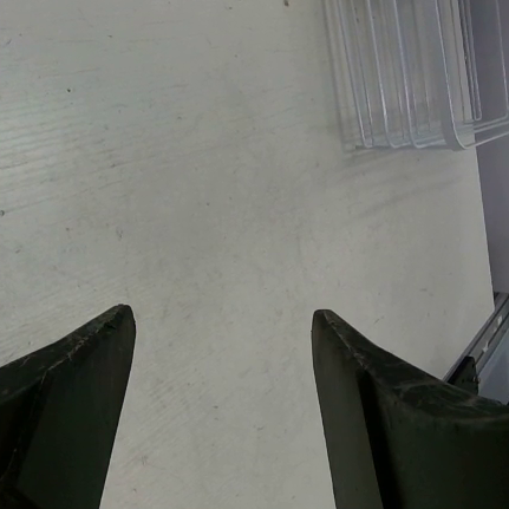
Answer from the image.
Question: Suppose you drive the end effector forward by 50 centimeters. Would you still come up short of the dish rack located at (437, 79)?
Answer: Nope

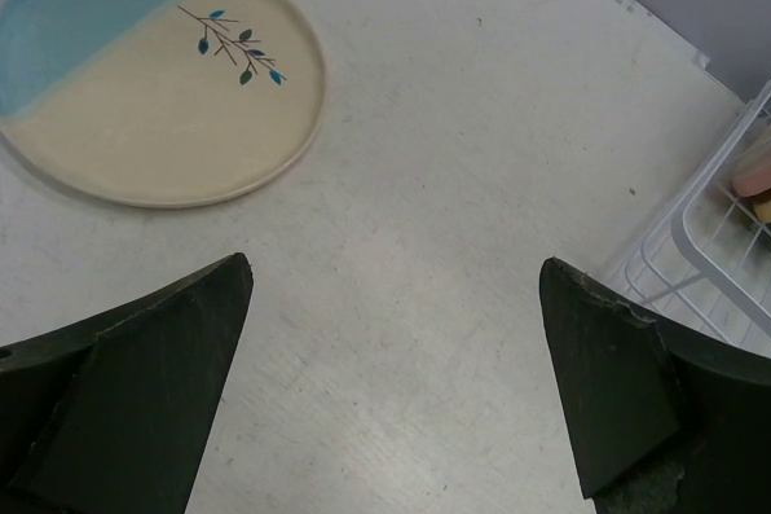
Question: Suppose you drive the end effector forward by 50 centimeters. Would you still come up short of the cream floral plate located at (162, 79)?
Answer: Nope

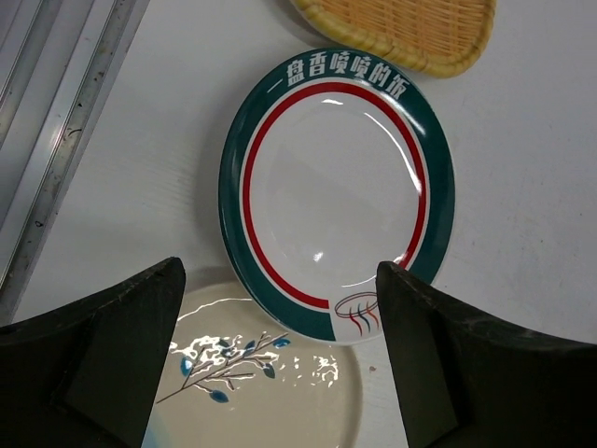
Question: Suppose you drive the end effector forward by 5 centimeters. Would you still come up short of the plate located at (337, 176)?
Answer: Yep

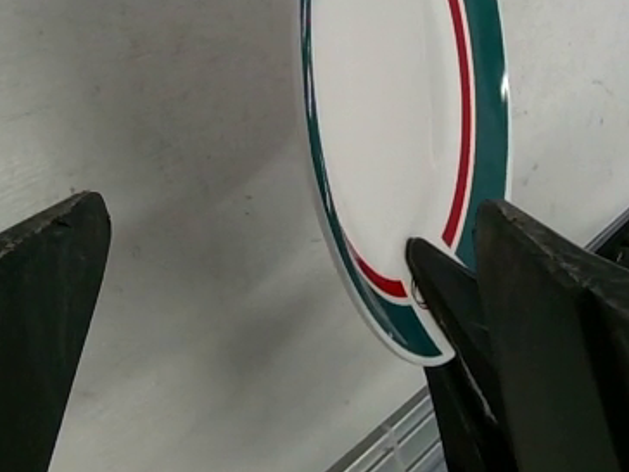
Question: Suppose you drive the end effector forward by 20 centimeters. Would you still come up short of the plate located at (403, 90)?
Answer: Nope

